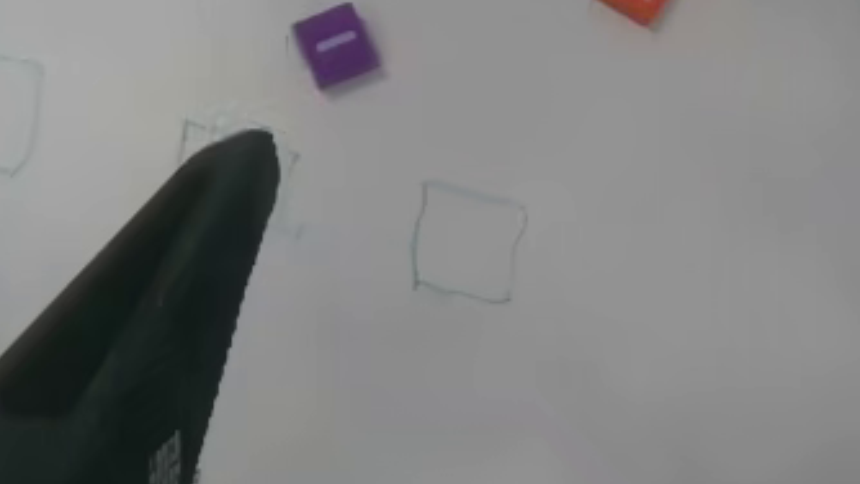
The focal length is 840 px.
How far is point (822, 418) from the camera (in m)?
0.410
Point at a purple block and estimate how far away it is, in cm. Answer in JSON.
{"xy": [333, 37], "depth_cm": 37.6}
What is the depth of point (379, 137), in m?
0.391
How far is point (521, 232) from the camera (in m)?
0.396
